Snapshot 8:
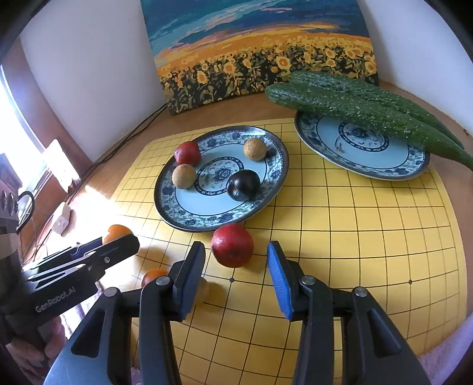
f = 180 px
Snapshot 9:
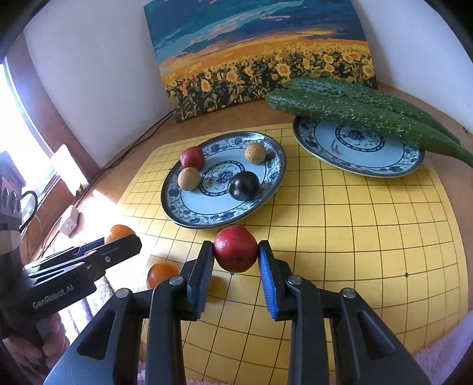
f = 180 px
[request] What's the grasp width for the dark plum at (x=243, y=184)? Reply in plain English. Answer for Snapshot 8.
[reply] 3.0 cm wide.
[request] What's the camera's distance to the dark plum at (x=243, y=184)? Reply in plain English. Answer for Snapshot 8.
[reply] Approximately 14.3 cm.
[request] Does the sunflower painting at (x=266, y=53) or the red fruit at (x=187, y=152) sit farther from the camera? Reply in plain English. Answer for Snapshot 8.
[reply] It's the sunflower painting.
